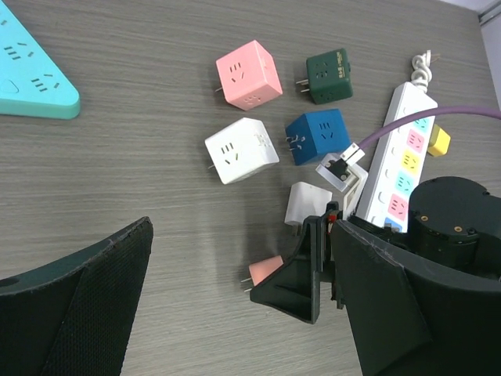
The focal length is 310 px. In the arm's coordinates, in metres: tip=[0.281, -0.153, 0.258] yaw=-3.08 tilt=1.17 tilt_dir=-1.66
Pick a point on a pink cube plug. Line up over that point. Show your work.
Pink cube plug: pixel (249, 78)
Going straight down, the gripper lands at: (175, 254)
Gap right in the image ≈ 0.065 m
Gap up in the image ≈ 0.208 m
Image right, in the arm's axes = (cos(yaw), sin(yaw)) = (cos(-3.08), sin(-3.08)) = (-0.998, -0.062)
Image up, in the arm's axes = (-sin(yaw), cos(yaw)) = (0.062, -0.998)
Move = gap right · image right + gap up · image up = 0.065 · (-0.998, -0.062) + 0.208 · (0.062, -0.998) = (-0.052, -0.212) m
New position = tip + move = (0.281, -0.153) + (-0.052, -0.212) = (0.229, -0.365) m
Length of the move = √((-0.052)² + (-0.212)²) = 0.218 m
Lined up to begin with (within 0.02 m)? 0.218 ≥ 0.02, so no
